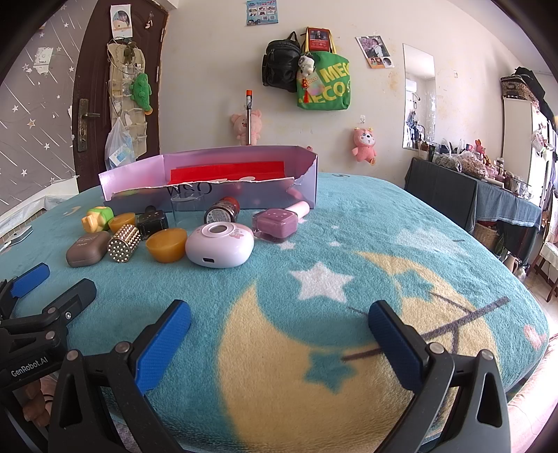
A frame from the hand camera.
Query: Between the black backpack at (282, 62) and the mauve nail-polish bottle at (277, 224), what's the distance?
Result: 1.157 m
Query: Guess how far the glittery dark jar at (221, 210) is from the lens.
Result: 0.189 m
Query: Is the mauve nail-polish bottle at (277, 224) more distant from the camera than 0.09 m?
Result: yes
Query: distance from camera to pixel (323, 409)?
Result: 0.064 m
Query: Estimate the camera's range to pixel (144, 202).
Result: 0.237 m
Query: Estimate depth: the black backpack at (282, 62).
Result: 0.849 m
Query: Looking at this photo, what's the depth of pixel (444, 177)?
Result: 0.897 m
